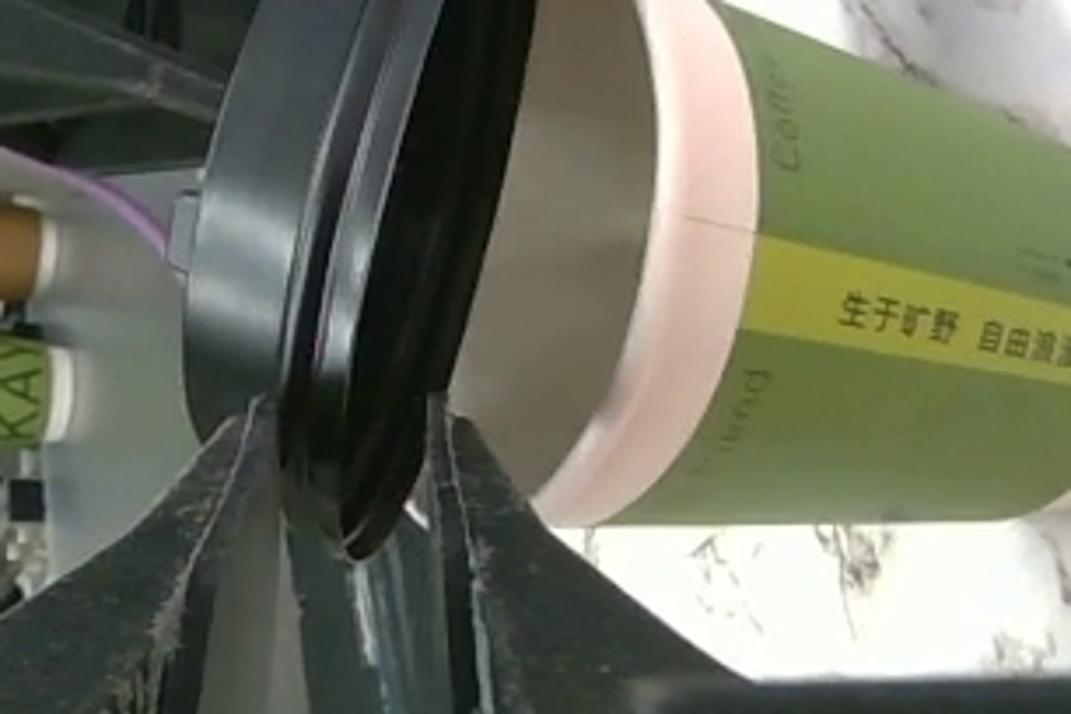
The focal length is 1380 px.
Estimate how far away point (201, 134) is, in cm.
22.4
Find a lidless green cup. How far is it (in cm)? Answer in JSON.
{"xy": [799, 285], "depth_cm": 15.9}
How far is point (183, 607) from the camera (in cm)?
9.8
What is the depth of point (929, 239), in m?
0.171
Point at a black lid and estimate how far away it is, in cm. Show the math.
Position in the image: (355, 169)
Edges: (212, 156), (486, 227)
Span in the image = √((486 − 212)² + (227 − 156)²) = 283 px
Real span ≈ 3.2 cm
Distance from the camera = focal length × real span / span in the image = 1380 × 3.2 / 283 = 15.6 cm
